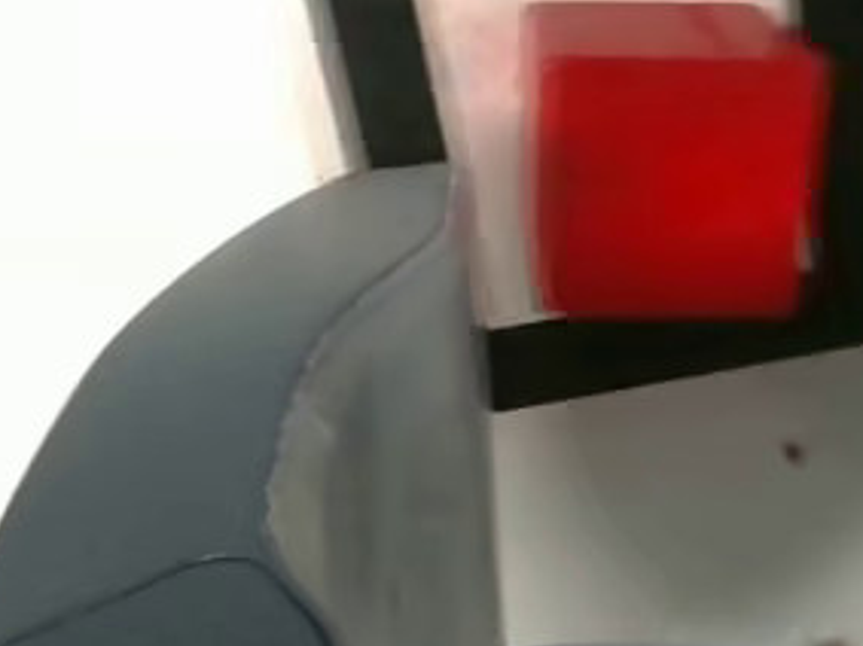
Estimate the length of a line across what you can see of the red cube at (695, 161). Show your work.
True size ~ 4.2 cm
Edge pixels: (532, 161), (818, 161)
Size in pixels = 818 - 532 = 286 px
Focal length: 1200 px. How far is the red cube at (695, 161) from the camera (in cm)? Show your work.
Distance = focal length * true size / size in pixels = 1200 * 4.2 / 286 = 17.6 cm
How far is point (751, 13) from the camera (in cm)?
19.8
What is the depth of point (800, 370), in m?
0.232
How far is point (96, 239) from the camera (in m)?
0.219
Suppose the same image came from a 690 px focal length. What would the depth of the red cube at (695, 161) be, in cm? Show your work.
Distance = focal length * true size / size in pixels = 690 * 4.2 / 286 = 10.1 cm
